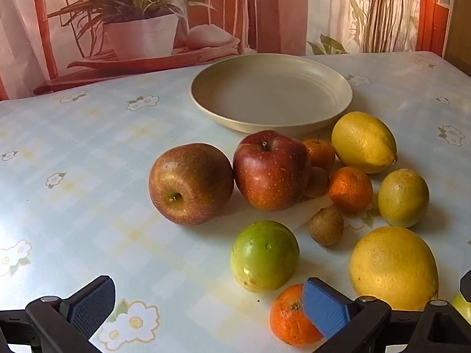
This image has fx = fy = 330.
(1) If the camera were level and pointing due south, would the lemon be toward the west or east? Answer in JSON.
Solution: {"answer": "west"}
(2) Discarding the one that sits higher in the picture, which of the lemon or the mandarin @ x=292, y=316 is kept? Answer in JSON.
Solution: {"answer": "the mandarin"}
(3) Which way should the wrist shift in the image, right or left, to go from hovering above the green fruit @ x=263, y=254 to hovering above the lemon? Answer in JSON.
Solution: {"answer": "right"}
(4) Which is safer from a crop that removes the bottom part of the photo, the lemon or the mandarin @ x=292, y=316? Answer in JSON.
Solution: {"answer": "the lemon"}
